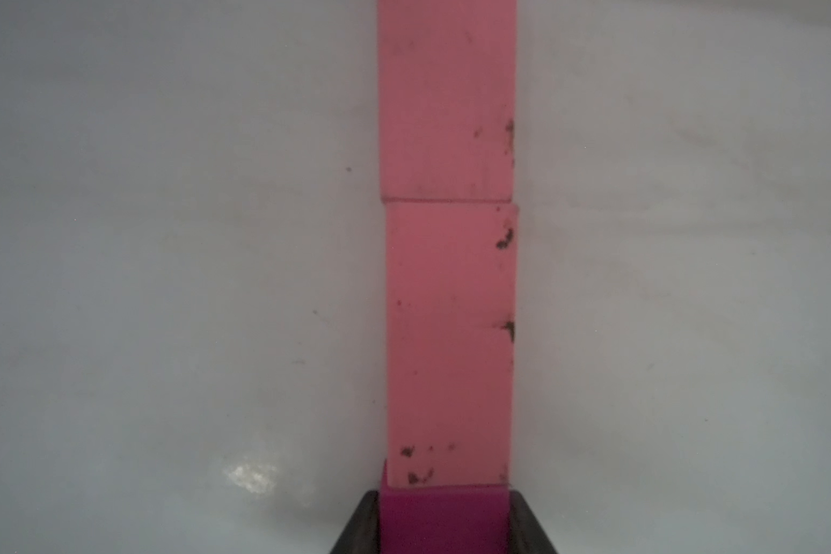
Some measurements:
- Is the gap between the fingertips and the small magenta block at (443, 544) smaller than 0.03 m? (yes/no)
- Yes
